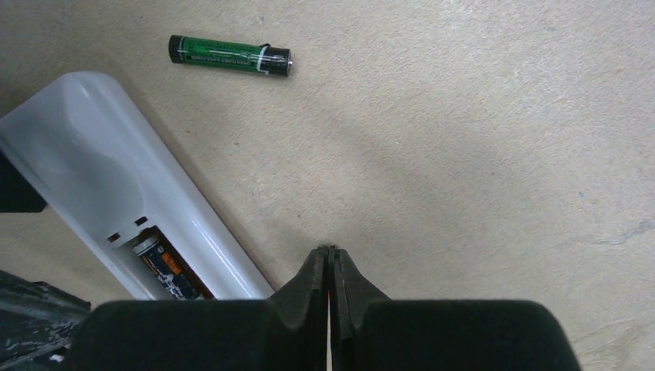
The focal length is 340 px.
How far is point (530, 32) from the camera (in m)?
0.13
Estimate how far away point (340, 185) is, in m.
0.14
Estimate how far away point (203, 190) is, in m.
0.14
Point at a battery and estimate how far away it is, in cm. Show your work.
Position in the image: (265, 59)
Endpoints: (169, 48), (292, 62)
Span in the image = sqrt((292 - 169)^2 + (62 - 48)^2) = 124 px
Real span ≈ 4.3 cm
Distance = focal length * real span / span in the image = 340 * 4.3 / 124 = 11.8 cm
